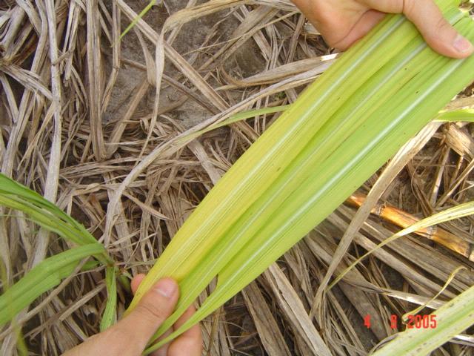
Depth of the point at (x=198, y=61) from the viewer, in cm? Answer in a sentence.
The distance from the camera to the point at (x=198, y=61) comes out to 72.6 cm.

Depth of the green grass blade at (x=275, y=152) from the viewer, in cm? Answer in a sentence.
The distance from the camera to the green grass blade at (x=275, y=152) comes out to 49.3 cm.

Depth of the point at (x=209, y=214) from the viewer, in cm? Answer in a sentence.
The distance from the camera to the point at (x=209, y=214) comes out to 49.7 cm.

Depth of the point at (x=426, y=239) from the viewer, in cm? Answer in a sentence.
The distance from the camera to the point at (x=426, y=239) comes out to 69.3 cm.

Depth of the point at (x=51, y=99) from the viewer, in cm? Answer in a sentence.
The distance from the camera to the point at (x=51, y=99) comes out to 64.2 cm.

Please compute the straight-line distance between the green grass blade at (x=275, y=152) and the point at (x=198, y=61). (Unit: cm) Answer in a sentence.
Measured point to point, the green grass blade at (x=275, y=152) and the point at (x=198, y=61) are 27.1 cm apart.

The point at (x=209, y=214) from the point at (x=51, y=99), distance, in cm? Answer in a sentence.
The point at (x=51, y=99) lies at a distance from the point at (x=209, y=214) of about 25.1 cm.

